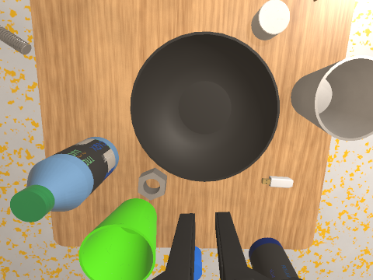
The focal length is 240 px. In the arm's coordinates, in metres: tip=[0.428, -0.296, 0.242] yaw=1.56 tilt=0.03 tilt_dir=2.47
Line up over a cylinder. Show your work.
Cylinder: pixel (270, 19)
Spot straight below the gripper: (199, 129)
Offset right in the picture: about 0.090 m
Offset up in the picture: about 0.139 m
Picture right, in the arm's axes = (cos(yaw), sin(yaw)) = (cos(1.56), sin(1.56)) = (0.011, 1.000)
Picture up, in the arm's axes = (-sin(yaw), cos(yaw)) = (-1.000, 0.011)
Move = offset right * picture right + offset up * picture up = 0.090 * (0.011, 1.000) + 0.139 * (-1.000, 0.011) = (-0.138, 0.092) m
New position = tip + move = (0.428, -0.296) + (-0.138, 0.092) = (0.290, -0.204) m
Distance to move = sqrt((-0.138)^2 + 0.092^2) = 0.166 m
Already lined up (within 0.02 m)? 0.166 >= 0.02, so no
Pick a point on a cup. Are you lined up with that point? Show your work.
Cup: pixel (347, 97)
Spot straight below the gripper: (199, 129)
Offset right in the picture: about 0.200 m
Offset up in the picture: about 0.044 m
Picture right, in the arm's axes = (cos(yaw), sin(yaw)) = (cos(1.56), sin(1.56)) = (0.011, 1.000)
Picture up, in the arm's axes = (-sin(yaw), cos(yaw)) = (-1.000, 0.011)
Move = offset right * picture right + offset up * picture up = 0.200 * (0.011, 1.000) + 0.044 * (-1.000, 0.011) = (-0.042, 0.200) m
New position = tip + move = (0.428, -0.296) + (-0.042, 0.200) = (0.386, -0.096) m
Distance to move = sqrt((-0.042)^2 + 0.200^2) = 0.204 m
Lined up (within 0.02 m)? 0.204 >= 0.02, so no
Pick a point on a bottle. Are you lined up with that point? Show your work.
Bottle: pixel (65, 179)
Spot straight below the gripper: (199, 129)
Offset right in the picture: about -0.135 m
Offset up in the picture: about -0.024 m
Picture right, in the arm's axes = (cos(yaw), sin(yaw)) = (cos(1.56), sin(1.56)) = (0.011, 1.000)
Picture up, in the arm's axes = (-sin(yaw), cos(yaw)) = (-1.000, 0.011)
Move = offset right * picture right + offset up * picture up = -0.135 * (0.011, 1.000) + (-0.024) * (-1.000, 0.011) = (0.023, -0.135) m
New position = tip + move = (0.428, -0.296) + (0.023, -0.135) = (0.451, -0.431) m
Distance to move = sqrt(0.023^2 + (-0.135)^2) = 0.137 m
Lined up (within 0.02 m)? 0.137 >= 0.02, so no
